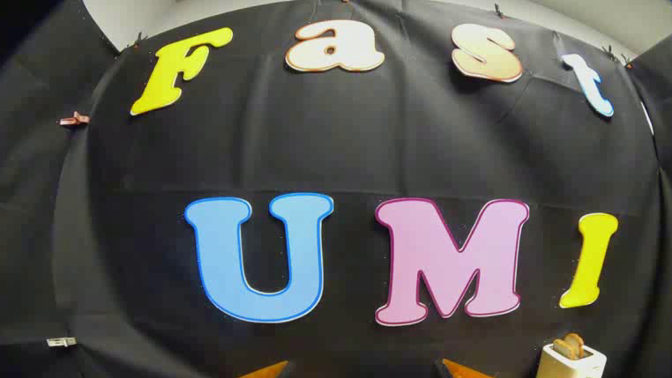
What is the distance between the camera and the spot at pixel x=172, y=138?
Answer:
24.0in
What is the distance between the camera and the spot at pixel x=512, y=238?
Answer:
20.4in
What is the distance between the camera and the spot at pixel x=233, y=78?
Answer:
25.3in
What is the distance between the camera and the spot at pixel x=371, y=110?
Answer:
23.9in
